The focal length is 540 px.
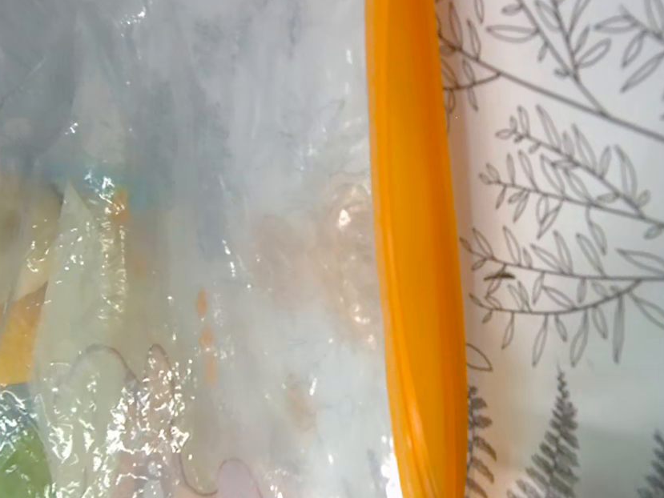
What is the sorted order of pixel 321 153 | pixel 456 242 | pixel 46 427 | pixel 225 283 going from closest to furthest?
pixel 456 242 < pixel 321 153 < pixel 225 283 < pixel 46 427

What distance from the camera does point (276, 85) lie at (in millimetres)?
145

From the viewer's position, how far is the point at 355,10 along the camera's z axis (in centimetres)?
11.5

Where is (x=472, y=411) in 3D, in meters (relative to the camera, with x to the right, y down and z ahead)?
(0.029, 0.031, 0.106)

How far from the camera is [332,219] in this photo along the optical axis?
0.135 m

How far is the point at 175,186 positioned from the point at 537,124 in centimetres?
15.7

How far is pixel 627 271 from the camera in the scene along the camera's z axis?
0.074 metres

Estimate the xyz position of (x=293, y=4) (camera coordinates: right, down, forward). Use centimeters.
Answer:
(-0.8, -5.4, 13.3)

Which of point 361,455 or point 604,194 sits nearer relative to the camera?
point 604,194

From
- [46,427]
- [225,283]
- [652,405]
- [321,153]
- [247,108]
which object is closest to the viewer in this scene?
[652,405]

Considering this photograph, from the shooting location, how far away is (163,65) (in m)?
0.202

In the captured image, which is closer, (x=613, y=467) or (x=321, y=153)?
(x=613, y=467)

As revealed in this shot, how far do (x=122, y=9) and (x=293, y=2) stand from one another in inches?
4.63

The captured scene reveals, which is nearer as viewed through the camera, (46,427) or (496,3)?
(496,3)

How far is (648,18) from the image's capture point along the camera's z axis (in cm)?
6.6

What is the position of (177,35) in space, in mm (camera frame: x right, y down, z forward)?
(-48, -65, 190)

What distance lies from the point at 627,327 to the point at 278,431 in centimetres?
12.8

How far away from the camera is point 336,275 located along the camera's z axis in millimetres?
138

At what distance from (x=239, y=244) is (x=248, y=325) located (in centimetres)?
2.5

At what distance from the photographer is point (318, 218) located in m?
0.140

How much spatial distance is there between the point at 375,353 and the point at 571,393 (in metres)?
0.053

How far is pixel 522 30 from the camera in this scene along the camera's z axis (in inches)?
3.24
